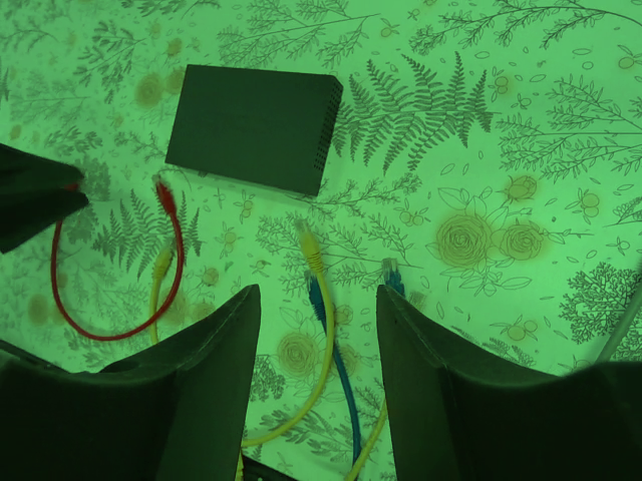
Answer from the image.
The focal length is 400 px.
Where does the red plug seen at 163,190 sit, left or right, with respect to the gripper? left
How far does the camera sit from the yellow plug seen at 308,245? 0.338 m
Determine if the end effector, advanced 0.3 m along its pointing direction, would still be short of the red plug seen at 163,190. no
